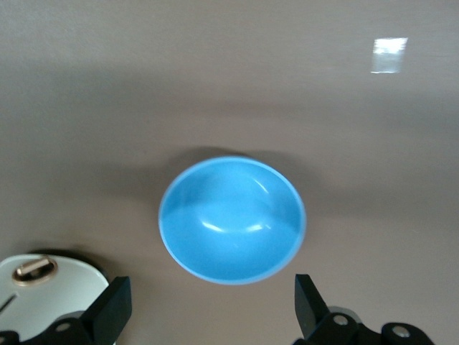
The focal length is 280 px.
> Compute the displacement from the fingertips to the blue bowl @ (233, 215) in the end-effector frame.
Go 12 millimetres to the right, 5 millimetres up and 145 millimetres forward.
